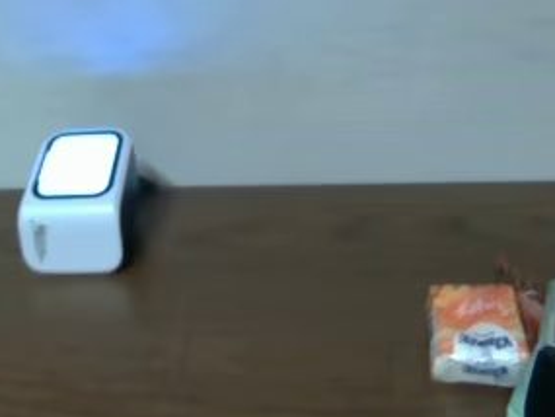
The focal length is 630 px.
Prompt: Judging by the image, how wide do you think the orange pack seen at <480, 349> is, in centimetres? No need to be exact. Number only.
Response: 5

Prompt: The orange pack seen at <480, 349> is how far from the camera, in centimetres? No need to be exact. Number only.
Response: 38

